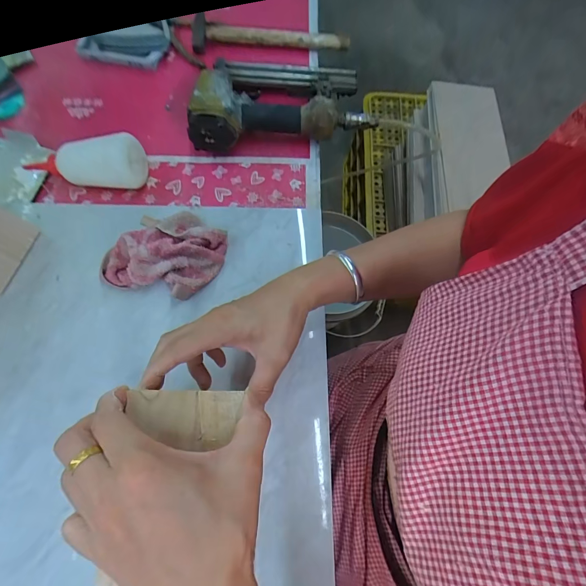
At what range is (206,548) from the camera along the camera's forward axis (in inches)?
6.78

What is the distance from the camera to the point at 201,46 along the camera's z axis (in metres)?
0.545

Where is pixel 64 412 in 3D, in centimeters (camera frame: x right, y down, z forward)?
(-24.5, 12.8, 35.8)

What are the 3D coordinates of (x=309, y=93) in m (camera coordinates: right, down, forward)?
(0.025, -0.290, 0.487)

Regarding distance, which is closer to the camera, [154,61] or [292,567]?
[292,567]

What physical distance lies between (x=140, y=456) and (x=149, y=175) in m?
0.395

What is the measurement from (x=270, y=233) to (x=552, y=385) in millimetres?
331

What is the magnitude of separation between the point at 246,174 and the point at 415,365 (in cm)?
35.8

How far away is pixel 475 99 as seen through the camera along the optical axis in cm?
64.6

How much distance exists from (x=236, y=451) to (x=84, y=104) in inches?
22.10

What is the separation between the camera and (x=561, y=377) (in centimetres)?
15.8

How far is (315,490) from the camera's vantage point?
0.347 metres

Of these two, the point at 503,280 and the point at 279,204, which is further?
the point at 279,204

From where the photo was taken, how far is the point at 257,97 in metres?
0.477

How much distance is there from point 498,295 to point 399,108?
3.349 feet

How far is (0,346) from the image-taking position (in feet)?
1.213

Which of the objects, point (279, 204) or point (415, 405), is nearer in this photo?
point (415, 405)

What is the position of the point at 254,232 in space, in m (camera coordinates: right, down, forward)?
(-0.050, -0.077, 0.426)

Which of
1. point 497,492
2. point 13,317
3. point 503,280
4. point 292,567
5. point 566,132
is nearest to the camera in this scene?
point 497,492

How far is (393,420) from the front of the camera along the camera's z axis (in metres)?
0.231

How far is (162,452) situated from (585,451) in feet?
0.702

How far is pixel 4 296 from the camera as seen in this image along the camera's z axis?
0.384 m

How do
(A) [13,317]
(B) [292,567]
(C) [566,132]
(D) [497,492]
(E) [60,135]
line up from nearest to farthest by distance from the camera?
(D) [497,492]
(C) [566,132]
(B) [292,567]
(A) [13,317]
(E) [60,135]
